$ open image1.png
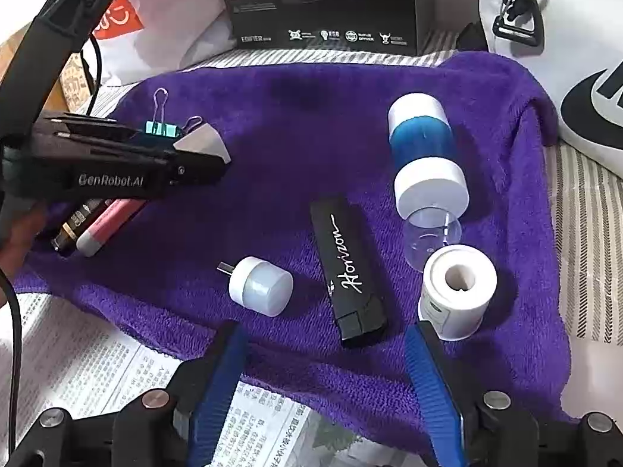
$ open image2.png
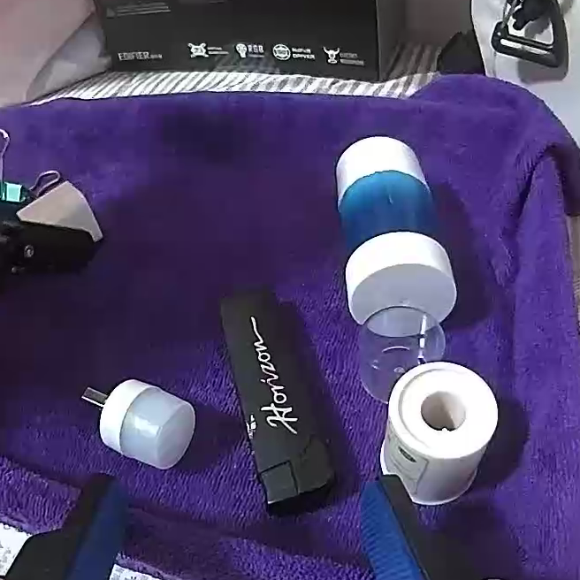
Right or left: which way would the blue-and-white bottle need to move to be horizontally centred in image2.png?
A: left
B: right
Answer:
A
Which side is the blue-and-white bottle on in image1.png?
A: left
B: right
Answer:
B
